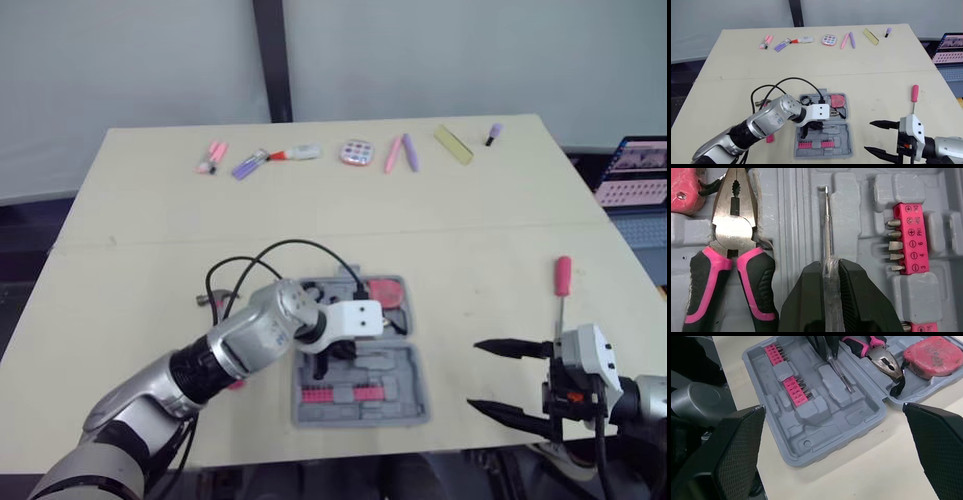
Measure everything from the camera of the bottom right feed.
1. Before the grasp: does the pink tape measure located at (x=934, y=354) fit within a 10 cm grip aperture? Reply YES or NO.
YES
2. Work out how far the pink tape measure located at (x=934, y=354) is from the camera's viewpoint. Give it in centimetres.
23.6 cm or so.
